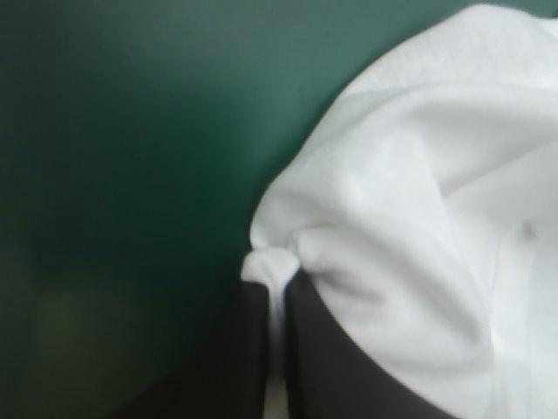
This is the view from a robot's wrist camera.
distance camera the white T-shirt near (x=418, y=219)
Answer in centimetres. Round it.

10 cm

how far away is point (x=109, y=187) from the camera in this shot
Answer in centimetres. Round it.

11 cm

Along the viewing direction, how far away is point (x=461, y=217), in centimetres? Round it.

12 cm

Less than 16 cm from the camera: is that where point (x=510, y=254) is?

yes

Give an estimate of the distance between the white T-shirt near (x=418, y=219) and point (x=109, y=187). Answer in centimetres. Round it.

8 cm

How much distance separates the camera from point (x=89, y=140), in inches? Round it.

4 in

